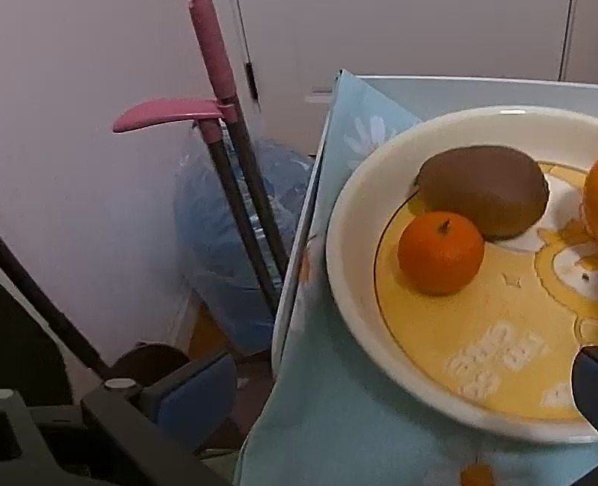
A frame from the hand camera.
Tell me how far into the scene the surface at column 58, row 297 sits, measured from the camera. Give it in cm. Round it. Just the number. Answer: 77
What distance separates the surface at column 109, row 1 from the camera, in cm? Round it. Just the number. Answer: 84
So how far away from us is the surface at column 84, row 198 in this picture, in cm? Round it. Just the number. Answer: 84
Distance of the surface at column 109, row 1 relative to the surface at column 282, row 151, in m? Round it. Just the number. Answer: 0.40
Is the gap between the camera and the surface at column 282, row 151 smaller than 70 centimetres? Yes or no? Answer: No
